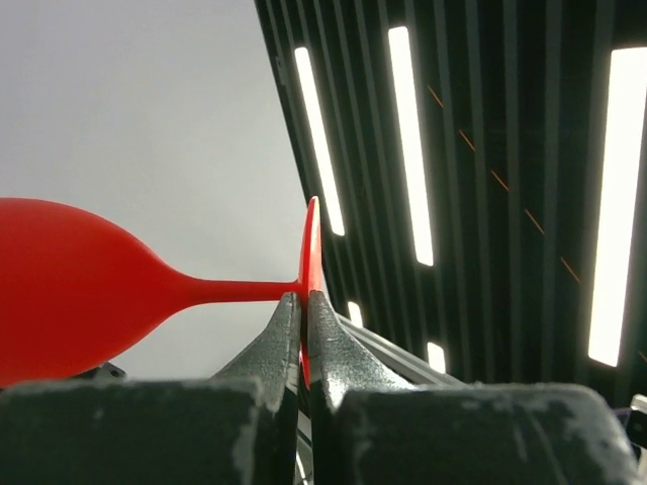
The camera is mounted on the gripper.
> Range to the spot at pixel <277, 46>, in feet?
The camera's distance to the spot at pixel <277, 46> comes out to 8.4 feet.
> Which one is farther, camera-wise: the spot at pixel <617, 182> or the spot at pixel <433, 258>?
Of the two, the spot at pixel <617, 182> and the spot at pixel <433, 258>, the farther is the spot at pixel <433, 258>.
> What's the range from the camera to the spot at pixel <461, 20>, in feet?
The camera's distance to the spot at pixel <461, 20> comes out to 5.6 feet.
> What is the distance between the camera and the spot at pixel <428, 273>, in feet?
The range from the camera to the spot at pixel <428, 273> is 7.8 feet.
